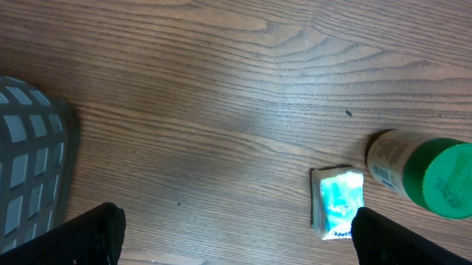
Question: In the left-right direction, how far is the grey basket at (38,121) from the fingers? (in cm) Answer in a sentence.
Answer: Relative to the jaws, the side-to-side position of the grey basket at (38,121) is 15.4 centimeters to the left.

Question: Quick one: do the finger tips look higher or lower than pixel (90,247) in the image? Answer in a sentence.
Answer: The finger tips are higher in the image.

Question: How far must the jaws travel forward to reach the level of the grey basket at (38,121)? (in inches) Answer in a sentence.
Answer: The gripper's remaining advance to be level with the grey basket at (38,121) is 3.9 inches.

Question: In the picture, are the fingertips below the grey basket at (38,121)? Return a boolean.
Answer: True.

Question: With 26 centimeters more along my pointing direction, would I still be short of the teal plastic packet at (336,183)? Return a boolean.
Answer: false

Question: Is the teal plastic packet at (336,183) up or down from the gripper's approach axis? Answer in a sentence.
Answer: In the end effector's frame, pointing straight at the teal plastic packet at (336,183) requires the gripper to move down.

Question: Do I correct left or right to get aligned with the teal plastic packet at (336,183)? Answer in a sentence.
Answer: In the photo, the teal plastic packet at (336,183) is found to the right of the gripper.

